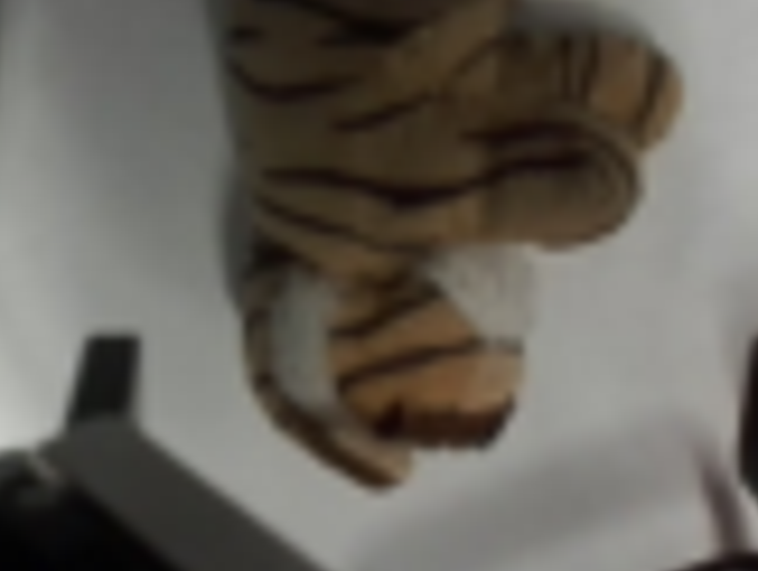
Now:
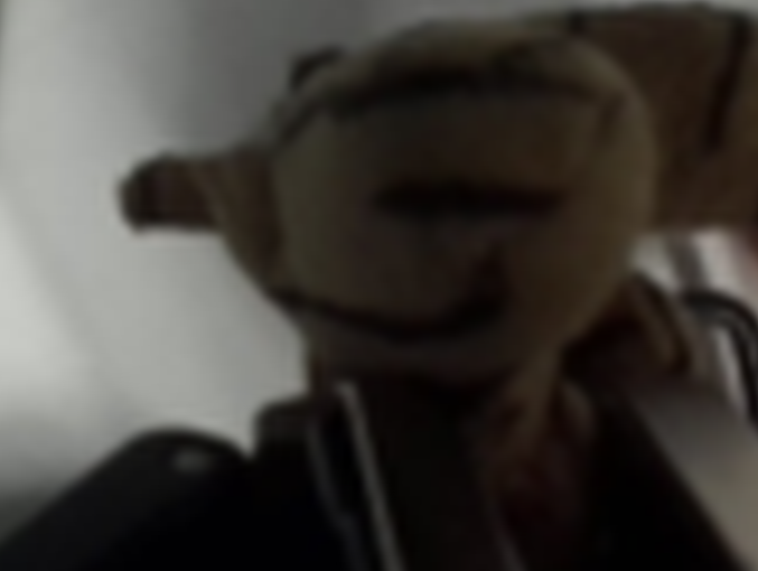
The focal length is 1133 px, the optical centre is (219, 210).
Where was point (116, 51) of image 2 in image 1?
[106, 276]
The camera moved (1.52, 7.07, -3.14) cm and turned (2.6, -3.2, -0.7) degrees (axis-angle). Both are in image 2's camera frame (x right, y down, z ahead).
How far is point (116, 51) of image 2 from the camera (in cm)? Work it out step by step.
Match in image 1: (106, 276)
Lens distortion: small
Without the rotation = (106, 276) rotated by (-2.6, 3.2, 0.7) degrees = (168, 326)
Shift in y = 326 - 51 = 275 px
Pixels from centre = 326 - 210 = 116 px
Depth = (focal length * move down - pixels from centre * move ahead) / shift = (1133 * 7.07 - 116 * (-3.14)) / 275 = (8010.31 - (-364.24)) / 275 = 8374.55 / 275 = 30.5 cm
